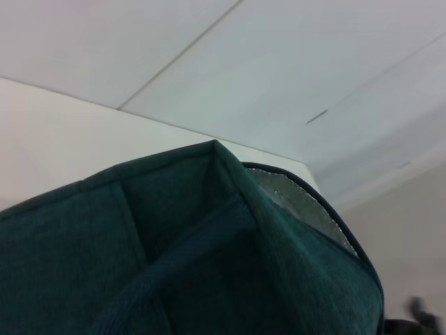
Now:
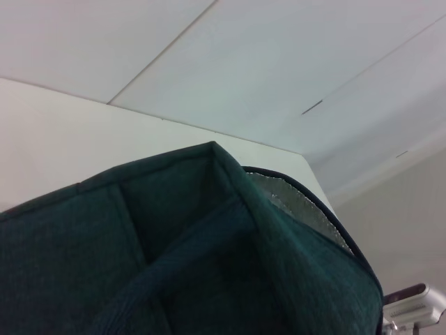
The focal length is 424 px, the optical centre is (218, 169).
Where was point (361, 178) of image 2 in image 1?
[363, 188]
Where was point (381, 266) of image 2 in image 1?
[381, 276]
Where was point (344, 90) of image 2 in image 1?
[348, 101]
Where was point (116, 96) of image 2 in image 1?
[126, 102]
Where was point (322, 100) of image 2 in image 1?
[326, 110]
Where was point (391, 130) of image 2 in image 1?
[393, 141]
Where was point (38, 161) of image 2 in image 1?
[51, 163]
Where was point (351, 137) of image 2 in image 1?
[354, 147]
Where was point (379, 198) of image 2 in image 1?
[380, 209]
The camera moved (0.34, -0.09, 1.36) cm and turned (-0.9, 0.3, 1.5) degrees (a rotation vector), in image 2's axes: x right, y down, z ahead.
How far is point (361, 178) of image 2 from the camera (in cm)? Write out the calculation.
Match in image 1: (363, 188)
Lens distortion: small
With the camera's turn undone = (363, 188) rotated by (0.9, -0.3, -1.5) degrees = (361, 178)
Shift in x = 361 - 361 = 0 px, too small to triangulate
Depth ≈ 142.5 cm
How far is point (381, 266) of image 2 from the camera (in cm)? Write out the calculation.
Match in image 1: (381, 276)
Lens distortion: small
With the camera's turn undone = (381, 276) rotated by (0.9, -0.3, -1.5) degrees = (380, 264)
Shift in y = 264 - 266 = -2 px, too small to triangulate
Depth ≈ 154.6 cm
